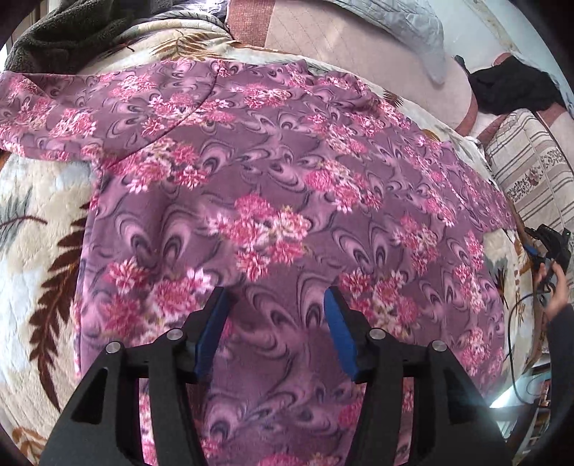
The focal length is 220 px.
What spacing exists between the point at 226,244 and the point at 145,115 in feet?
0.45

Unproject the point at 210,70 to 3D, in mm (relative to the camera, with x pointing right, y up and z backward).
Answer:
(-78, 196, -202)

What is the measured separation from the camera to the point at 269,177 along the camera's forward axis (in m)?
0.16

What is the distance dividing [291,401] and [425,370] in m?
0.08

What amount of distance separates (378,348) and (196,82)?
0.913ft

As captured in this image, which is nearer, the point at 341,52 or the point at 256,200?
the point at 256,200

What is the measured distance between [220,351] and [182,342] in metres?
0.04

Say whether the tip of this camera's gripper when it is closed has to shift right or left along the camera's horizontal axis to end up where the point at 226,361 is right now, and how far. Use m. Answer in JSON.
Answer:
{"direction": "left", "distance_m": 0.026}

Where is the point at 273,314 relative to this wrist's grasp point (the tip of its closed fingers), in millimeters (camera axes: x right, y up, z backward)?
(-1, -11, 11)

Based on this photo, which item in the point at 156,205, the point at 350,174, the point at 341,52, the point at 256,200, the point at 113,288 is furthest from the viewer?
the point at 341,52

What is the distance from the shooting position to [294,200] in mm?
159

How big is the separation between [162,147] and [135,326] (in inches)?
4.89

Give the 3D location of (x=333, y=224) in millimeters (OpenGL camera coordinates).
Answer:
(42, 7, -157)

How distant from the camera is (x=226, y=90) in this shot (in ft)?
0.67

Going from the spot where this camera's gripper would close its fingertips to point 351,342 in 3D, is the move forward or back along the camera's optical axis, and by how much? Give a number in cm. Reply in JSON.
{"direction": "back", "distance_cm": 5.7}

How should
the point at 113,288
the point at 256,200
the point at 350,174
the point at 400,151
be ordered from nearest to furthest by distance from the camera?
the point at 113,288 → the point at 256,200 → the point at 350,174 → the point at 400,151

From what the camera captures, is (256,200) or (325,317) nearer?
(325,317)

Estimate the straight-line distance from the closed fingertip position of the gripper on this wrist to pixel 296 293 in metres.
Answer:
0.01

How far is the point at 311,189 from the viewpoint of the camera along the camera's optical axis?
6.54 inches

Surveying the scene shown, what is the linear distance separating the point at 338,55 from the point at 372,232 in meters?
0.45

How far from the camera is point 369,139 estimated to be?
9.10 inches

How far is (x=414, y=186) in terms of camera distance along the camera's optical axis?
0.702 ft

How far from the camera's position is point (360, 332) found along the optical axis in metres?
0.08

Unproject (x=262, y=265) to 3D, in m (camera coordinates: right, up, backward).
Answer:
(-0.008, -0.019, -0.133)

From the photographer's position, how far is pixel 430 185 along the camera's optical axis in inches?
8.80

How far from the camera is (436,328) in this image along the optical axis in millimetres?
141
